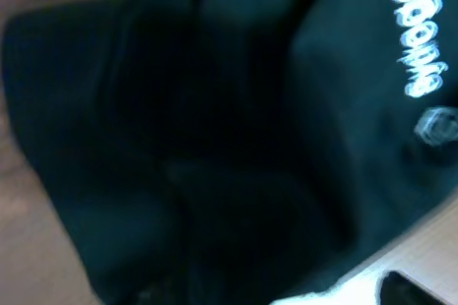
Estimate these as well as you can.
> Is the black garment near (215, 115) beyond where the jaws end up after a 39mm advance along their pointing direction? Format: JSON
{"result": true}
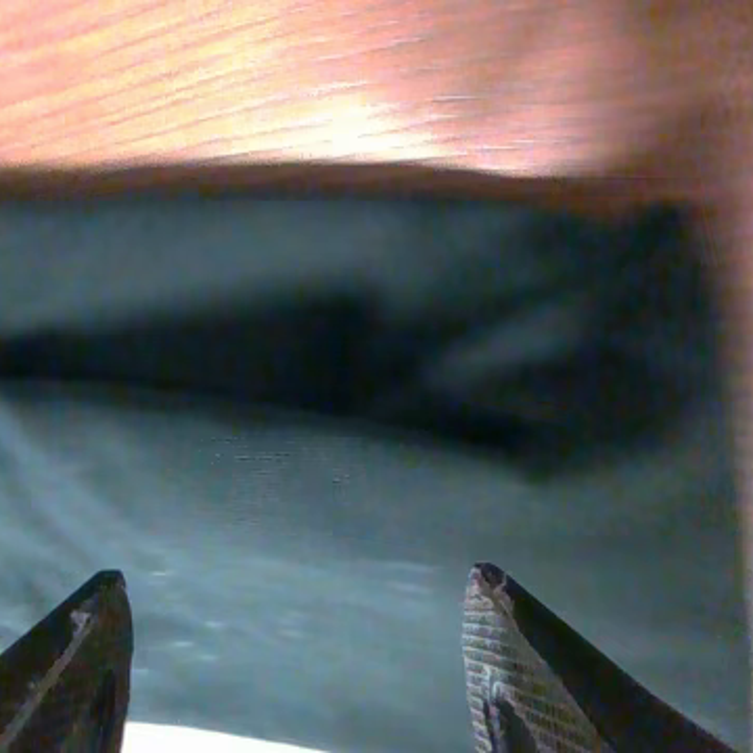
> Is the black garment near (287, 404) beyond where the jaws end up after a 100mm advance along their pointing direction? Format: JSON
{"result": false}
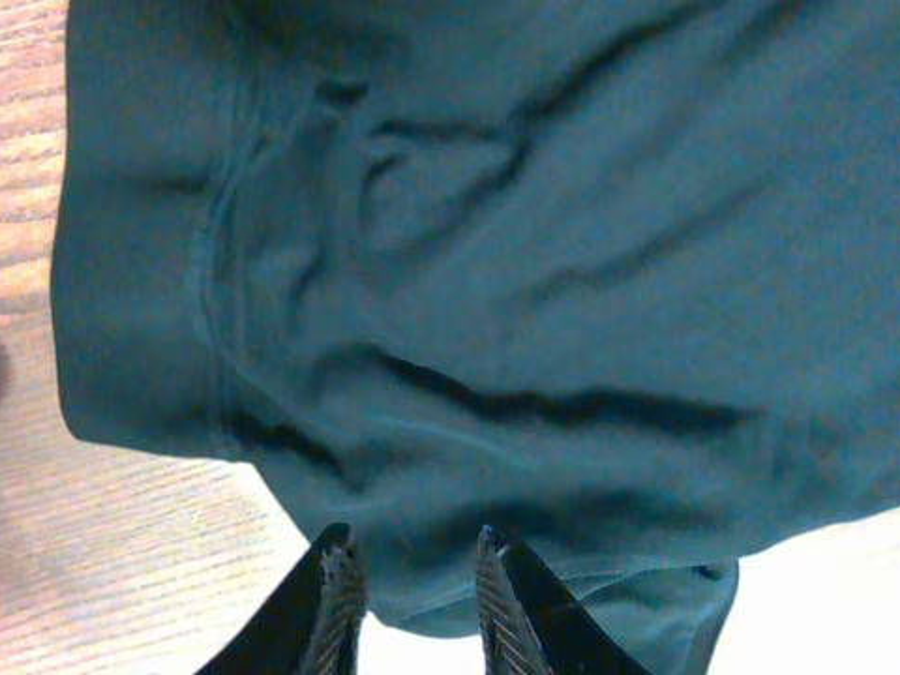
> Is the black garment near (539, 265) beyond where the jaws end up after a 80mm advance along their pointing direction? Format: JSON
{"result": true}
